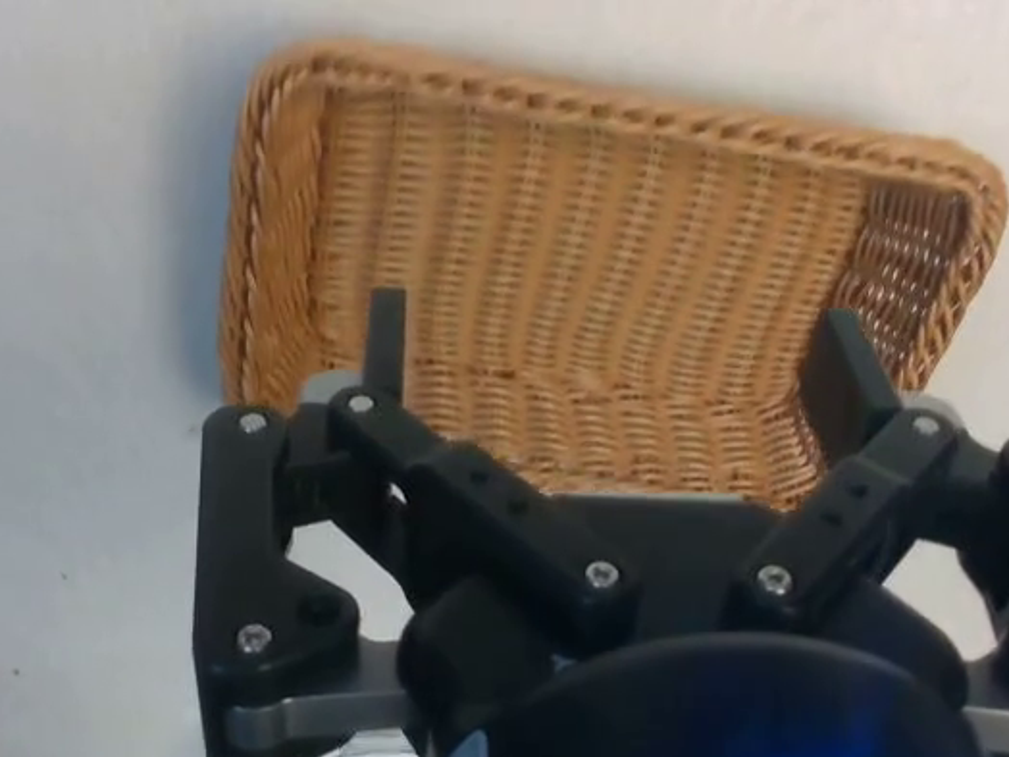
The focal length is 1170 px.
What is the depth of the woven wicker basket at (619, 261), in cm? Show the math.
Actual size ≈ 29.8 cm
Edge pixels: (230, 226), (941, 349)
Apparent size = √((941 − 230)² + (349 − 226)²) = 722 px
Depth = focal length × actual size / apparent size = 1170 × 29.8 / 722 = 48.3 cm
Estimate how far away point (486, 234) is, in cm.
50.3
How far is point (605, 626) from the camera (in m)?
0.133
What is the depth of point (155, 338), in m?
0.540
